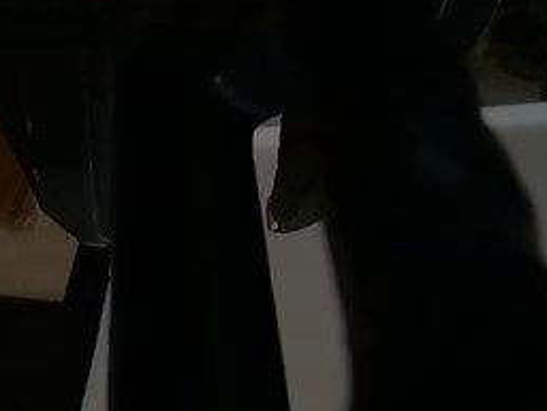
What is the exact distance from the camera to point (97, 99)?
69mm

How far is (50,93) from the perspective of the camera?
0.068 m

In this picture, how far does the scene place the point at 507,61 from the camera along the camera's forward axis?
1.665 ft

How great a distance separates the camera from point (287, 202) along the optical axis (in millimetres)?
79
